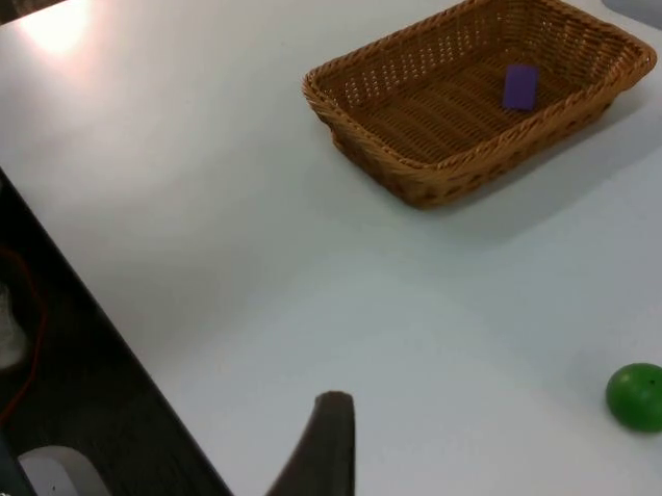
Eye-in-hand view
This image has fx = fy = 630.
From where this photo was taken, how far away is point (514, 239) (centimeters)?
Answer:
53 cm
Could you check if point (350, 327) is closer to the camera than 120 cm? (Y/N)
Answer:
Y
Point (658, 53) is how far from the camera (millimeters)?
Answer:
703 mm
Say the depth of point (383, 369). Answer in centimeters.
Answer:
45 cm
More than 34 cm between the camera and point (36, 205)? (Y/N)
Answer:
Y
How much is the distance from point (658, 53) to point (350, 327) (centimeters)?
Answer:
49 cm
